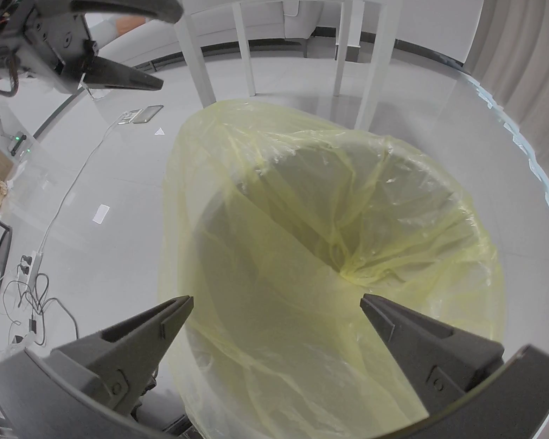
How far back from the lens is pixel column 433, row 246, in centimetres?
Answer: Approximately 13.8 centimetres.
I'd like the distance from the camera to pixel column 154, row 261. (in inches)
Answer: Approximately 14.5 inches.
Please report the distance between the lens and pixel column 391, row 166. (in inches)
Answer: Approximately 5.6 inches.
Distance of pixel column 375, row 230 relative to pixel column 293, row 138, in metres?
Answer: Approximately 0.146 metres.
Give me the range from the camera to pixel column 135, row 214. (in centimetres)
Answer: Approximately 43.3 centimetres.
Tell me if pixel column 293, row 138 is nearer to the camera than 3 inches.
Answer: No.
